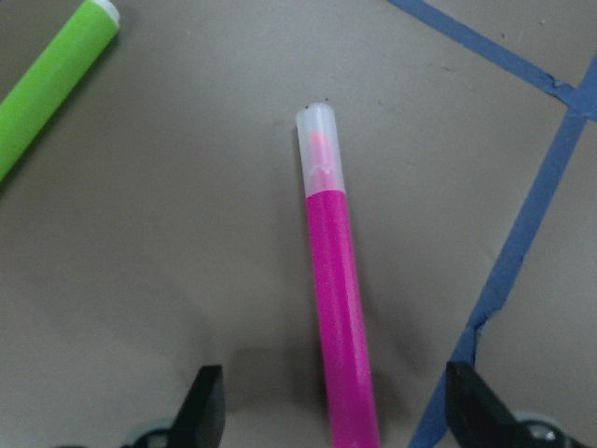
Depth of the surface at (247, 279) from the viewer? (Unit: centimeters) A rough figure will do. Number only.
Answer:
16
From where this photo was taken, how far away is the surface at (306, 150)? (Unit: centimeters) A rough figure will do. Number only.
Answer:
17
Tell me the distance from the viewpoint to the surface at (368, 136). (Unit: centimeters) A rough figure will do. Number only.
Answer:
18
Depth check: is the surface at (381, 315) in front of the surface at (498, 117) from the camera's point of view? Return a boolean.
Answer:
true
